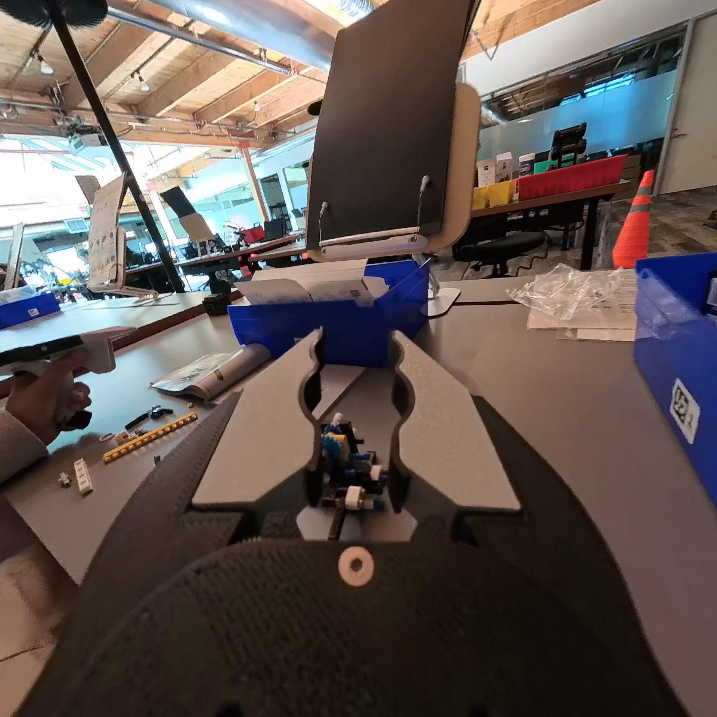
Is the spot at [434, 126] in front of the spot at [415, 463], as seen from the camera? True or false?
false
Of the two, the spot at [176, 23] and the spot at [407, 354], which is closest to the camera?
spot at [407, 354]
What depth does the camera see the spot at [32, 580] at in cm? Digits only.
23.4
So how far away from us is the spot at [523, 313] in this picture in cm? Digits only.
48.5
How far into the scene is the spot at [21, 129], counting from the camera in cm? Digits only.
449.7
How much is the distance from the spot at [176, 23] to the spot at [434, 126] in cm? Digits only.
523.2
